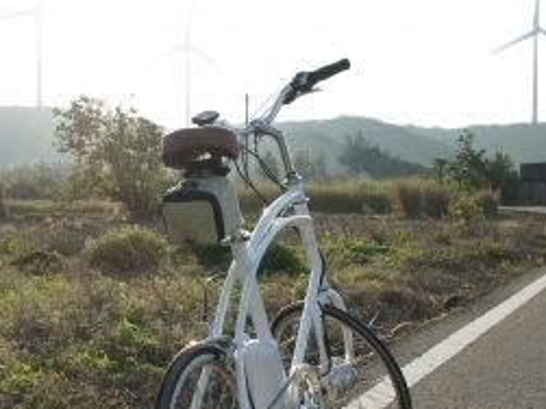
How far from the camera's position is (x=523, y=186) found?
72.3m

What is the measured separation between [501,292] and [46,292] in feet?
13.7

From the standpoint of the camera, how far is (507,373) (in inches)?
221

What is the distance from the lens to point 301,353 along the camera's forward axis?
3383mm

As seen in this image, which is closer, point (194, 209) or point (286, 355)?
point (194, 209)

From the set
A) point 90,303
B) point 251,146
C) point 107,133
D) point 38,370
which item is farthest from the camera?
point 107,133

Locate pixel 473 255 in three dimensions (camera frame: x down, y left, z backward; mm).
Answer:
(690, -2657, -13616)

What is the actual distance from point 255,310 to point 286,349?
68cm

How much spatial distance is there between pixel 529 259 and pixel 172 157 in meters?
11.6

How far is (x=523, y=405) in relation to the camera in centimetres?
482

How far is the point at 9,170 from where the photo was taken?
46.9 meters

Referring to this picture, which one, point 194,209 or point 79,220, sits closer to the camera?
point 194,209

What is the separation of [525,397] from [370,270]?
18.0 ft

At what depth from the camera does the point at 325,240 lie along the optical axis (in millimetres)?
14347

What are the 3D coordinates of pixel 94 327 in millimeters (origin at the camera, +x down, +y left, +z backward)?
(760, 1104, -6190)

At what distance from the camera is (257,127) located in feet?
10.8

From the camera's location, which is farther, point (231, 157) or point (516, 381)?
point (516, 381)

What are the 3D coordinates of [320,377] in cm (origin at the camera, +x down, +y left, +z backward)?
(63, -17, -369)

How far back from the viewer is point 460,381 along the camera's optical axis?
17.6ft

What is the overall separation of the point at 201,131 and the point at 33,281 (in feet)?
20.6

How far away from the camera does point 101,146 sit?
27079 millimetres

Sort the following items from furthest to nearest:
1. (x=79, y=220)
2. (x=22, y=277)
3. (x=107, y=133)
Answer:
(x=107, y=133), (x=79, y=220), (x=22, y=277)

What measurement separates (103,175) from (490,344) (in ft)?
69.8
